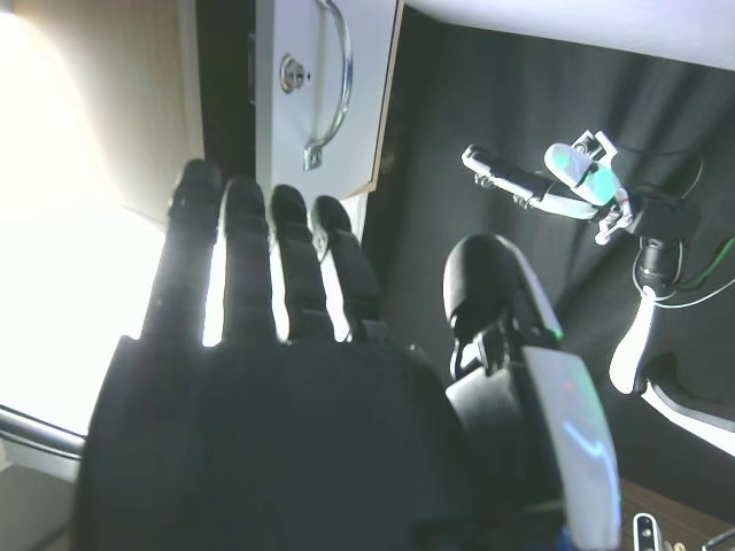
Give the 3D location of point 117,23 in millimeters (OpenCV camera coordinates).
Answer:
(-174, -186, 245)

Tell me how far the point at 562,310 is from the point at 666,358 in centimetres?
46.3

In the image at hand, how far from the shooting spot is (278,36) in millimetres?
228

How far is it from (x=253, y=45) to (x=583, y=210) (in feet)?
1.469

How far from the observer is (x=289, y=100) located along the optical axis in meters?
0.262

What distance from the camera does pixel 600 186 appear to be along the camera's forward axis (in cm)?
46.6

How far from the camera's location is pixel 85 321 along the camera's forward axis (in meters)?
0.370

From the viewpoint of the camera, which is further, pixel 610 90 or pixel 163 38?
pixel 610 90

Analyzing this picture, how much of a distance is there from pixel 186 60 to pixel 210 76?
1.6cm

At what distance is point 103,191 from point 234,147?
0.522 ft

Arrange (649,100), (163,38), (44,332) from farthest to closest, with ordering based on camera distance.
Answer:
(649,100) → (44,332) → (163,38)

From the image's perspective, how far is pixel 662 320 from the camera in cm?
62.0

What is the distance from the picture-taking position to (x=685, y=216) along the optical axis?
514mm

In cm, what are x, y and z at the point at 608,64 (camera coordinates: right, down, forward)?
(51.4, -53.6, 83.9)

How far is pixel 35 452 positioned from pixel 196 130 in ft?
1.160

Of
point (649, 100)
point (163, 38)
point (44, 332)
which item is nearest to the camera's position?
point (163, 38)

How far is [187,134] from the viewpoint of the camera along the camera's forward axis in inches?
10.37

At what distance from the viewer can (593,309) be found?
105.8 cm

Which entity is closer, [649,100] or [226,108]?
[226,108]

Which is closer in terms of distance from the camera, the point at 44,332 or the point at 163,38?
the point at 163,38

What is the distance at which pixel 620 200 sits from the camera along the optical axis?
49.9 centimetres

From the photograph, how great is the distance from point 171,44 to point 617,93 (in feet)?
3.158

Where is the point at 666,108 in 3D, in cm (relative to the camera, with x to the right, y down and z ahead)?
(62.2, -42.3, 80.6)
